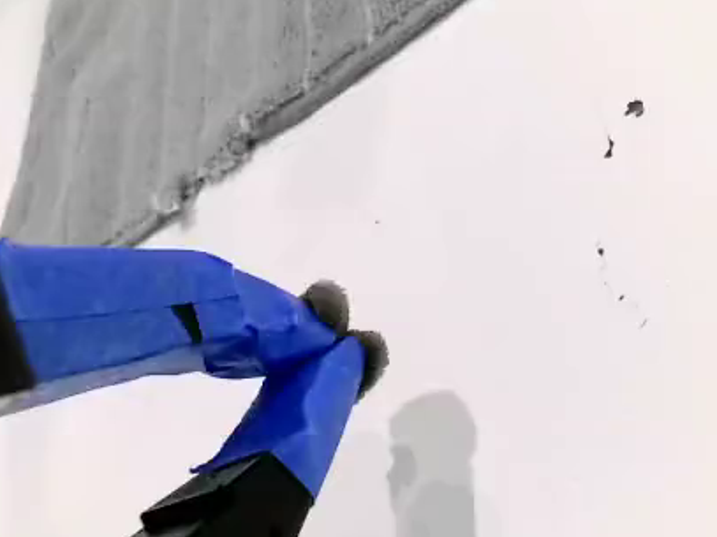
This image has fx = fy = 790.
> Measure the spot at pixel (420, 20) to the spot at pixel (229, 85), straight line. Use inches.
2.9 inches
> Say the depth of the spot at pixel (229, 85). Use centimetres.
23.6 centimetres
